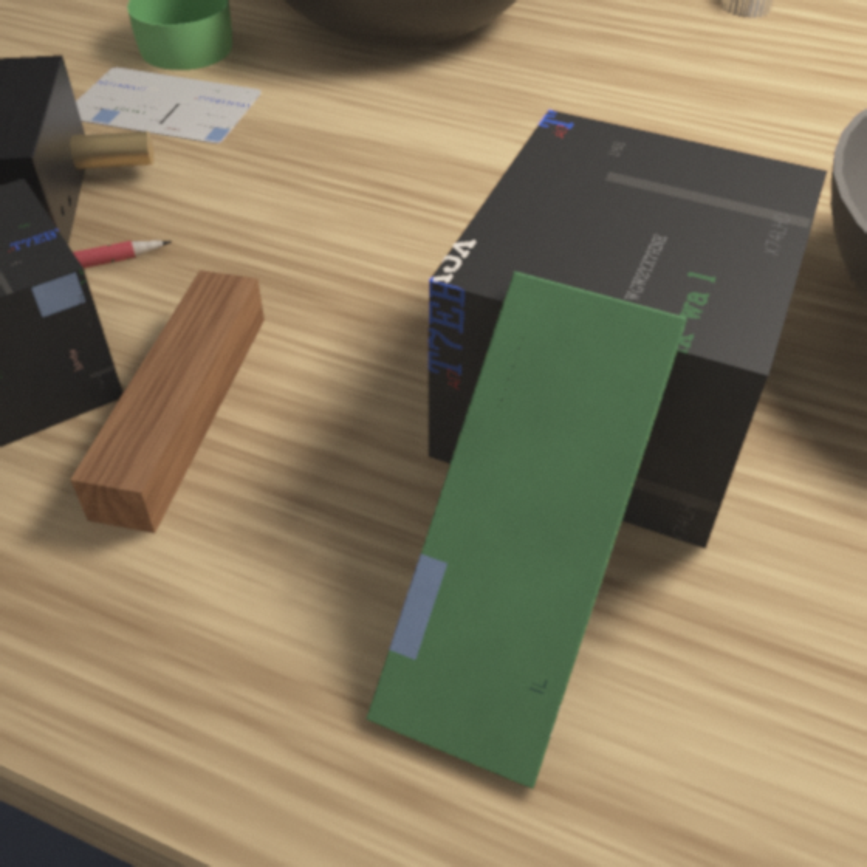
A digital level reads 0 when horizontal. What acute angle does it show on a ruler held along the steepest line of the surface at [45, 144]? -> 89°
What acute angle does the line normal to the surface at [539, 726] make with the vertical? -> 39°
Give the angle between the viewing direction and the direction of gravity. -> 43°
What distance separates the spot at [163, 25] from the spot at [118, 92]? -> 1.6 inches
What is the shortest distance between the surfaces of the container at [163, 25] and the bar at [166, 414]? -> 7.9 inches
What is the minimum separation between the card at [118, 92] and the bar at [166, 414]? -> 4.9 inches
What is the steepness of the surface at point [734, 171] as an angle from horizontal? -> 0°
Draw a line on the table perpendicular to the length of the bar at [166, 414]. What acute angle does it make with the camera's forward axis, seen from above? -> 78°
